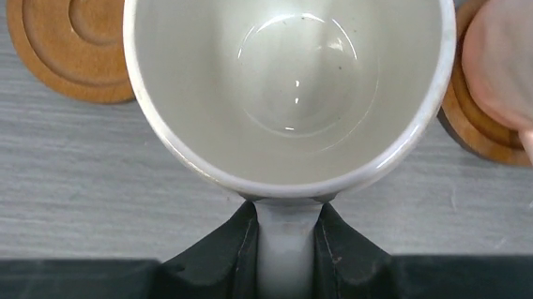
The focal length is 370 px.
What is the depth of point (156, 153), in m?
0.222
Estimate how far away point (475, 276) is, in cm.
3.3
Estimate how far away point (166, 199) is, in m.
0.222
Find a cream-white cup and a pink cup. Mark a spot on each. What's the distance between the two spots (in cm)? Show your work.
Cream-white cup: at (290, 49), depth ~ 16.5 cm
Pink cup: at (529, 52), depth ~ 14.4 cm
Gap in the image plane ~ 9.5 cm
Depth gap = 16.5 - 14.4 = 2.1 cm
Straight-line distance = sqrt(gap in the image plane**2 + depth gap**2) = sqrt(9.5**2 + 2.1**2) = 9.7 cm
